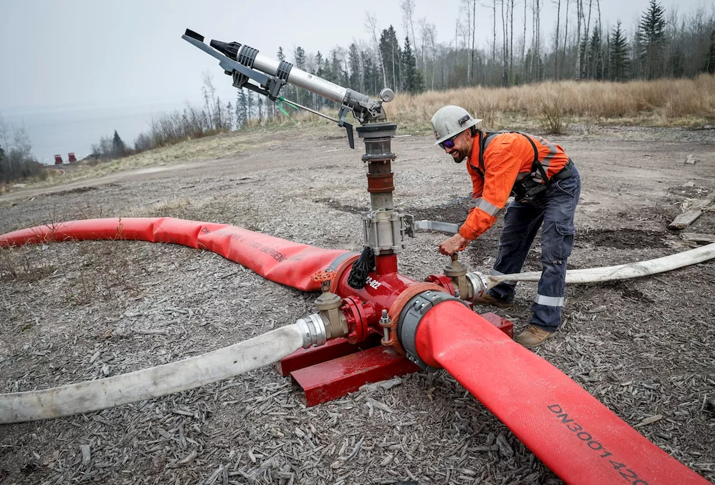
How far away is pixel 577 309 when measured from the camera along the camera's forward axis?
3.69 meters

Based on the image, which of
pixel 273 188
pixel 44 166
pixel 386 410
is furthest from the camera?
pixel 44 166

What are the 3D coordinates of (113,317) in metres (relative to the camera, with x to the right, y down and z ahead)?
(-2.13, 0.65, 4.06)

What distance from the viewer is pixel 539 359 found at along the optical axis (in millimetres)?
2338

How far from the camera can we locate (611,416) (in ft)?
6.57

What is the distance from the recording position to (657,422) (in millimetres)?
2441

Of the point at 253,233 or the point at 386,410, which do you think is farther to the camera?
the point at 253,233

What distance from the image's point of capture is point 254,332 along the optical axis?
3.70 metres

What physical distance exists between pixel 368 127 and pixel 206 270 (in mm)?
2916

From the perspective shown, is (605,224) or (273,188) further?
(273,188)

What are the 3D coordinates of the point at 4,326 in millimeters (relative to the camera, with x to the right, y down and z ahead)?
(-3101, 739, 4098)

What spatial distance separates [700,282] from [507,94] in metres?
17.6

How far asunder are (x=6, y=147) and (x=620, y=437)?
47.2 m

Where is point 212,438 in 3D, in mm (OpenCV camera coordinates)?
(-787, 1066, 2531)

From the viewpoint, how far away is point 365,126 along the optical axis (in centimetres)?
276

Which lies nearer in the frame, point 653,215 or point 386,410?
point 386,410

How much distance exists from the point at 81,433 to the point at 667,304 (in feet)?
13.7

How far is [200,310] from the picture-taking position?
4.08m

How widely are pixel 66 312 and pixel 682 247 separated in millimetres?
6061

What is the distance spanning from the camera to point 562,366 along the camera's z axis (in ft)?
9.83

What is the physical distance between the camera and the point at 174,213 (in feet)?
25.1

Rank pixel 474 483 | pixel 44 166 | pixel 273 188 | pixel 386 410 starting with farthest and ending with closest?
pixel 44 166
pixel 273 188
pixel 386 410
pixel 474 483

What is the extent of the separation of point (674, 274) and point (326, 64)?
52.0m
